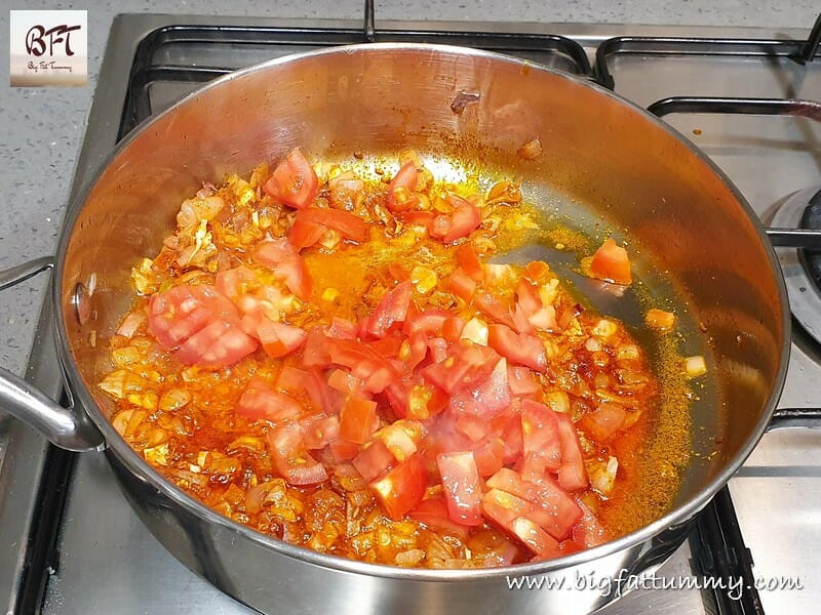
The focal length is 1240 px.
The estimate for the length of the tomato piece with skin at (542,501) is 1.3 in.
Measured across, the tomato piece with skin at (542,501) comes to 0.6 in.
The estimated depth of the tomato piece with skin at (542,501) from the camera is 17.1 in.
